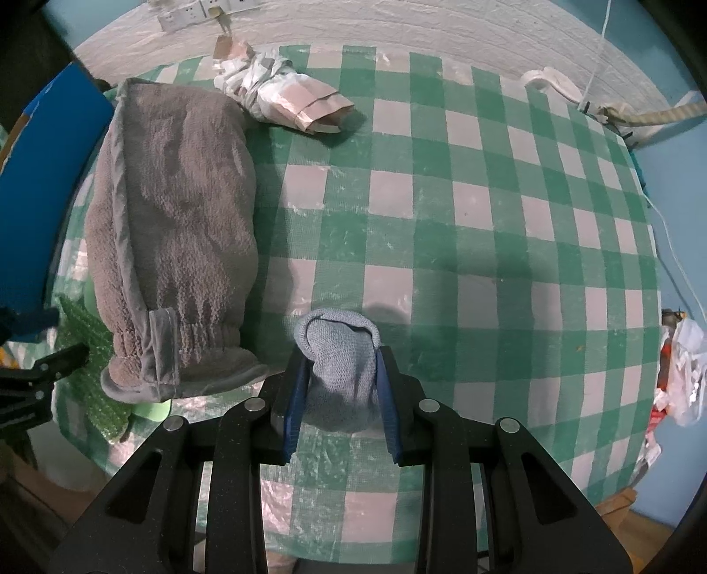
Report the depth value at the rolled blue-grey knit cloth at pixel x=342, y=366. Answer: The z-distance from the camera to the rolled blue-grey knit cloth at pixel x=342, y=366 is 10.4 cm.
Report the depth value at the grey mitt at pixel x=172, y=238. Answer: The z-distance from the camera to the grey mitt at pixel x=172, y=238 is 10.8 cm.
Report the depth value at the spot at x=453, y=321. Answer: The z-distance from the camera to the spot at x=453, y=321 is 15.9 cm.
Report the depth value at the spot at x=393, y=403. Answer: The z-distance from the camera to the spot at x=393, y=403 is 7.8 cm.
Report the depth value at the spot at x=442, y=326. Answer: The z-distance from the camera to the spot at x=442, y=326 is 15.9 cm.
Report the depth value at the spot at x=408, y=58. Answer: The z-distance from the camera to the spot at x=408, y=58 is 17.4 cm.
